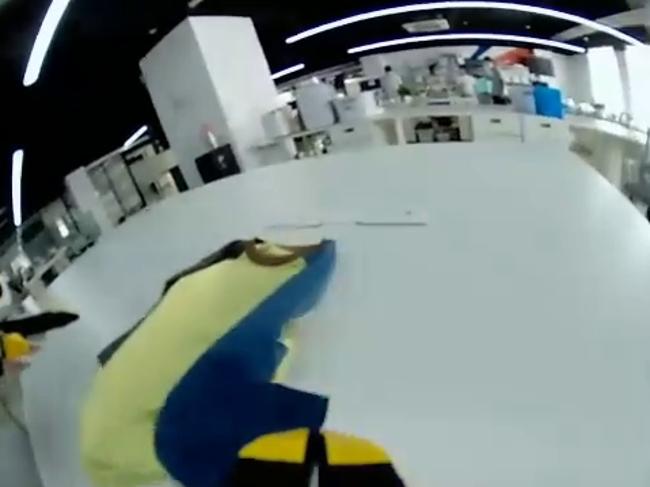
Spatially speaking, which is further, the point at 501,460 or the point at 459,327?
the point at 459,327

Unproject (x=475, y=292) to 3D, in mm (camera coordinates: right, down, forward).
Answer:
(151, 43, 255)

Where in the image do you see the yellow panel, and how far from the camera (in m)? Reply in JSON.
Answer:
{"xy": [168, 342], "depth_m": 0.283}

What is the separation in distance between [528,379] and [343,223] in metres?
0.358

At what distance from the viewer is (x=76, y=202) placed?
12.674 feet

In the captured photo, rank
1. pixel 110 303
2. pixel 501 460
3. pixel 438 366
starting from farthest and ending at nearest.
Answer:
1. pixel 110 303
2. pixel 438 366
3. pixel 501 460

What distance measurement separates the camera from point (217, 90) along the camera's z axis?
7.892 feet

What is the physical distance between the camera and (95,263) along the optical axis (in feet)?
2.855

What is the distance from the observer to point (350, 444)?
3.37 inches

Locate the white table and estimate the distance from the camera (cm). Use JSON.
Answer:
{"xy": [514, 315], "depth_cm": 21.2}

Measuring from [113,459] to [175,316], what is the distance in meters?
0.196

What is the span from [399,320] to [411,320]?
1.1 centimetres

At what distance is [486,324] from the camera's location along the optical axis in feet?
0.701

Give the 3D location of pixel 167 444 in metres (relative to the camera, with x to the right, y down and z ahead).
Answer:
(-0.108, 0.131, 0.136)

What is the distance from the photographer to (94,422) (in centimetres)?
17.2

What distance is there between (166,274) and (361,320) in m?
0.417

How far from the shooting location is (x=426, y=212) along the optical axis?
430 mm

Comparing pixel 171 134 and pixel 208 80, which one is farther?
pixel 171 134

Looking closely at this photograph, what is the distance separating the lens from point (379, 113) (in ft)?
7.751

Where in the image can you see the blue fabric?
(223,403)
